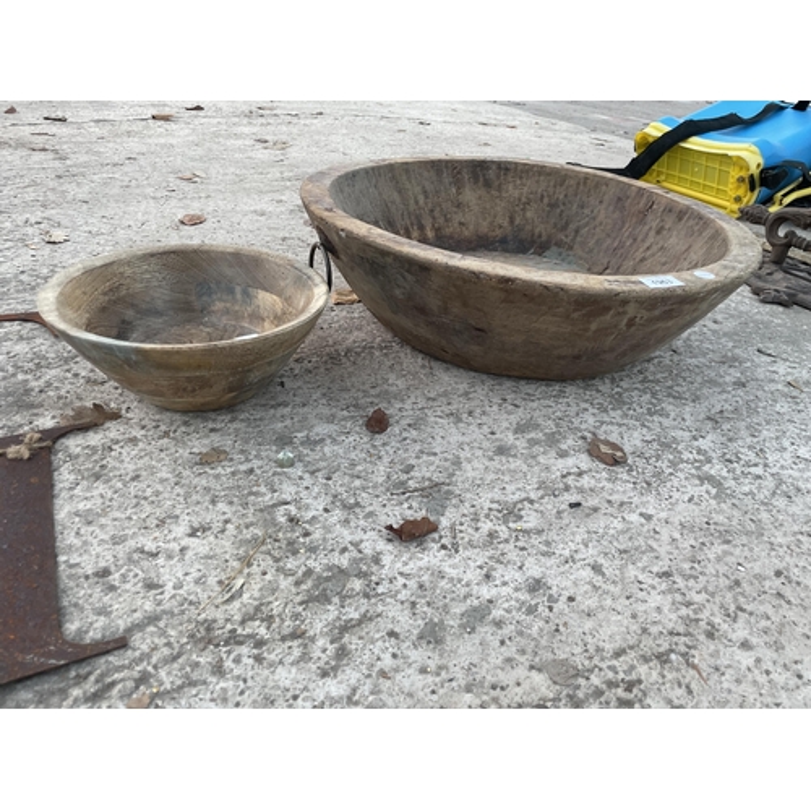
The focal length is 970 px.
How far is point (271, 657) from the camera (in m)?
0.752
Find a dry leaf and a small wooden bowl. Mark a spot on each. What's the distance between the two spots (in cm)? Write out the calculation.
Dry leaf: at (90, 416), depth ≈ 94.5 cm
Small wooden bowl: at (187, 320), depth ≈ 104.8 cm
Gap in the image plane ≈ 12.5 cm
Depth gap = 104.8 − 94.5 = 10.3 cm
Straight-line distance = √(gap in the image plane² + depth gap²) = √(12.5² + 10.3²) = 16.2 cm
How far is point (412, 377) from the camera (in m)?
1.052
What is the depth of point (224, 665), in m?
0.745
